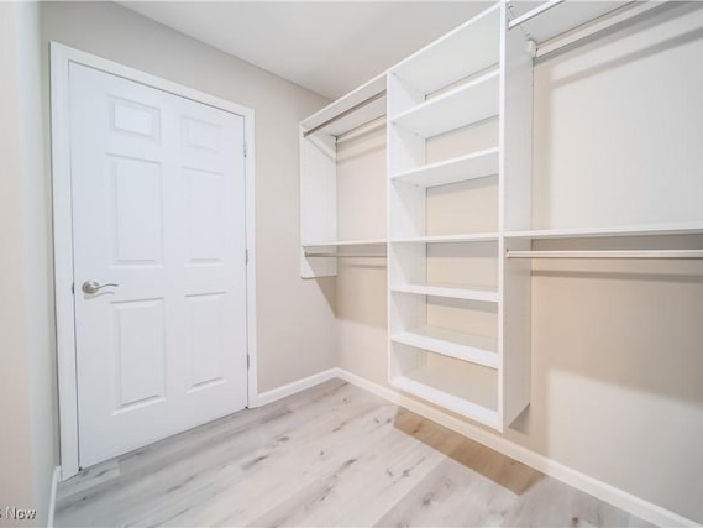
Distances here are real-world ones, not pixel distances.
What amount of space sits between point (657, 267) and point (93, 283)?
2.71m

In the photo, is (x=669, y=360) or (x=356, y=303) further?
(x=356, y=303)

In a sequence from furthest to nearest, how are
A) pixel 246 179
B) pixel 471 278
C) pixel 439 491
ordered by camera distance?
1. pixel 246 179
2. pixel 471 278
3. pixel 439 491

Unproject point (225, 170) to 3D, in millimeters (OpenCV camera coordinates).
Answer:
(-866, -650, 2109)

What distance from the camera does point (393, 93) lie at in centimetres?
174

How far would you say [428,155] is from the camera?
2.01 m

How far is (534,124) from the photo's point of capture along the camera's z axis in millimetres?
1522

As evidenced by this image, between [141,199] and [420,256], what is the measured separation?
1.74 metres

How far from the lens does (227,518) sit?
133 cm

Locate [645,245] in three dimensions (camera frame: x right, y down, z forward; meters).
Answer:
(1.26, -0.08, 1.23)

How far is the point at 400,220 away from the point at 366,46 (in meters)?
1.18

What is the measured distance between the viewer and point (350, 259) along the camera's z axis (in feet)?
8.70

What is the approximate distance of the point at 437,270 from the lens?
199 cm

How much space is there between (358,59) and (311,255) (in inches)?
58.7

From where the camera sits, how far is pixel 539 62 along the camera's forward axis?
1505mm

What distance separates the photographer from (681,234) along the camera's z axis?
1.15 metres

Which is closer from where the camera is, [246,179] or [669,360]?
[669,360]

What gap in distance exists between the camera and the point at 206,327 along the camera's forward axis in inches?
81.5

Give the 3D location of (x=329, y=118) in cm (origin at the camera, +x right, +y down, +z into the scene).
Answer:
(-17, -114, 235)

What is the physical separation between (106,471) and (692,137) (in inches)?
123

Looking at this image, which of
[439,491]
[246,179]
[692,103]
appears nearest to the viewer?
[692,103]

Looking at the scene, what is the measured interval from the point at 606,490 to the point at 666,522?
7.8 inches

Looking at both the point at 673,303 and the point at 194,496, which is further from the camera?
the point at 194,496
